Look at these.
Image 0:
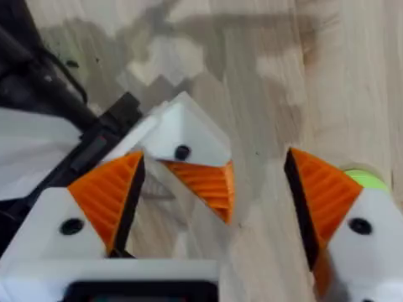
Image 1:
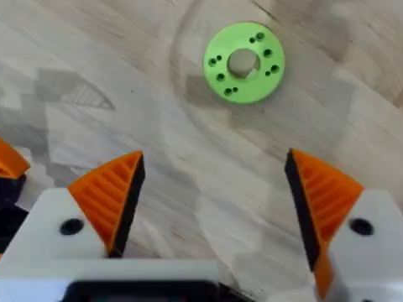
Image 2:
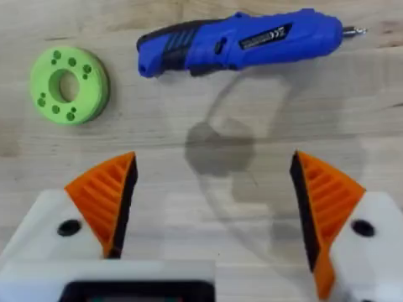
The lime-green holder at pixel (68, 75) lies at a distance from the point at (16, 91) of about 7.4 cm.
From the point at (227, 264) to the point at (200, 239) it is 4.5 cm.
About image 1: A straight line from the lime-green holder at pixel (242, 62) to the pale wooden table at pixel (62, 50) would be 22.1 cm long.
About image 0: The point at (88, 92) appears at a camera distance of 37.5 cm.
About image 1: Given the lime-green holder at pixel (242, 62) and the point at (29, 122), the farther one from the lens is the point at (29, 122).
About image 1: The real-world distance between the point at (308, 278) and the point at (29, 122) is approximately 48.3 cm.
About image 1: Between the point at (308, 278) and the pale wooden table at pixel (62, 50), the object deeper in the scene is the point at (308, 278).
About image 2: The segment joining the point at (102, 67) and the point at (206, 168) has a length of 16.8 cm.
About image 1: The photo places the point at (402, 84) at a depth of 34.1 cm.
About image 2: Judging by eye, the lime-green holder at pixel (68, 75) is 36.4 cm from the camera.
